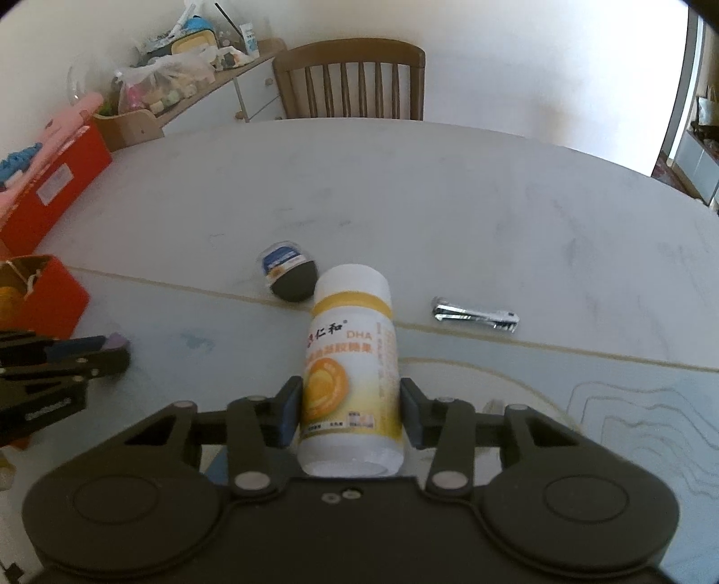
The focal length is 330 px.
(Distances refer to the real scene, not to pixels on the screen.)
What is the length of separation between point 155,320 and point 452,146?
0.342 meters

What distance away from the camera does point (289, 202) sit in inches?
11.69

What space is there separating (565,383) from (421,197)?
19.3cm

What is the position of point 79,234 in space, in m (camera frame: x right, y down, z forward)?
(-0.387, -0.102, 0.344)

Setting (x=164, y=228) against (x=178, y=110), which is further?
(x=178, y=110)

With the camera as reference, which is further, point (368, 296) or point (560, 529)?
point (368, 296)

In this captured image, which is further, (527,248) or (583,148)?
(583,148)

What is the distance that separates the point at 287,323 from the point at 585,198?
303 millimetres

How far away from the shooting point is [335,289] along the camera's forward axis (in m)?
0.159

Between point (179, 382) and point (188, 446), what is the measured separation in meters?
0.151

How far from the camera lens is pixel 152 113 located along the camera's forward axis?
1.526 ft

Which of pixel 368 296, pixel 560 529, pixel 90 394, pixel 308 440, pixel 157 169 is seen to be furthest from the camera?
pixel 157 169

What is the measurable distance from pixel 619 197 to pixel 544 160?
9.7 centimetres

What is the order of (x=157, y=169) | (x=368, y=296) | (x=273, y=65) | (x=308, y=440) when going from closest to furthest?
1. (x=308, y=440)
2. (x=368, y=296)
3. (x=157, y=169)
4. (x=273, y=65)

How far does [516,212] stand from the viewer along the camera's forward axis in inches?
10.13

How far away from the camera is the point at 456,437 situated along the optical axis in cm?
7.4

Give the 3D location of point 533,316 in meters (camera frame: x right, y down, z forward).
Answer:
(0.118, 0.006, 0.198)

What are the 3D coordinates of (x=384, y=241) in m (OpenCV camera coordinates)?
(0.023, -0.050, 0.251)

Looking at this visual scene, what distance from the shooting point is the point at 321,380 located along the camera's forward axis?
124 mm

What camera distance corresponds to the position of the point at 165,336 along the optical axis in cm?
22.3

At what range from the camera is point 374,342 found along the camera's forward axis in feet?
0.447

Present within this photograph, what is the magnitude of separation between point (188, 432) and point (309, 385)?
5.9cm

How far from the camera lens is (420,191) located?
0.284m
